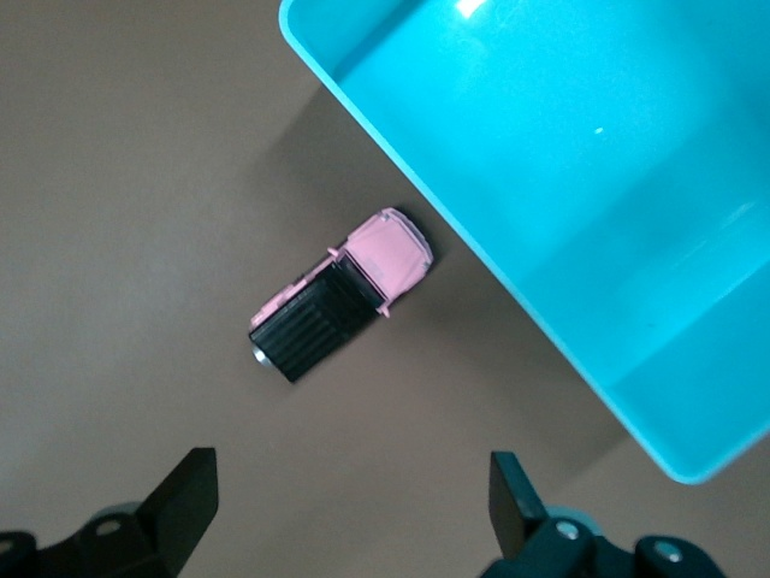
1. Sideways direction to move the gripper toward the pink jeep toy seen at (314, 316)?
left
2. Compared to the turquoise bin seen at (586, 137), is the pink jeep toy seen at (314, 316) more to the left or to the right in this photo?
left
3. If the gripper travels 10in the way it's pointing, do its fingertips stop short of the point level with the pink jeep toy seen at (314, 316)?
no
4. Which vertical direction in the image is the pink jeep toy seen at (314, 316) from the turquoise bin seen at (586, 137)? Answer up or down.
down
